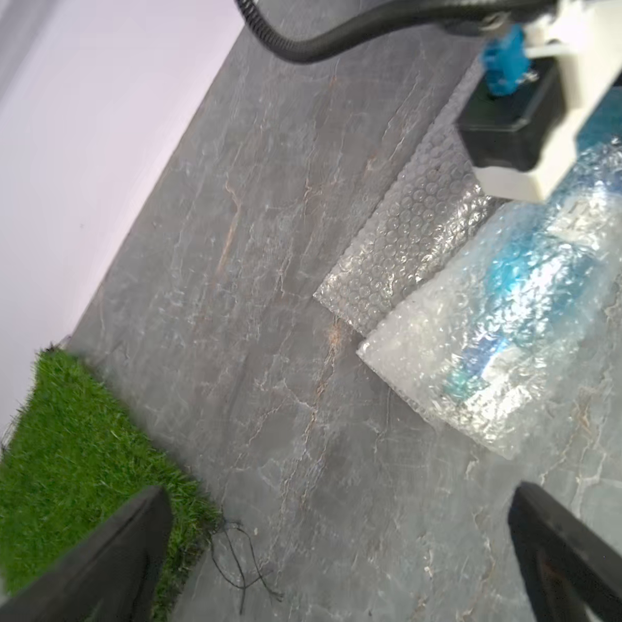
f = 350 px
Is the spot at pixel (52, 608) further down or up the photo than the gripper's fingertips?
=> Down
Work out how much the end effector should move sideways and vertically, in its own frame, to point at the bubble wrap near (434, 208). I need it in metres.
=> Right by 0.088 metres and up by 0.024 metres
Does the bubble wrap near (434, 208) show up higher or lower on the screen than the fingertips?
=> Higher
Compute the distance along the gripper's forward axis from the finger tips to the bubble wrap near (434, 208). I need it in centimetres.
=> Roughly 23.6 centimetres
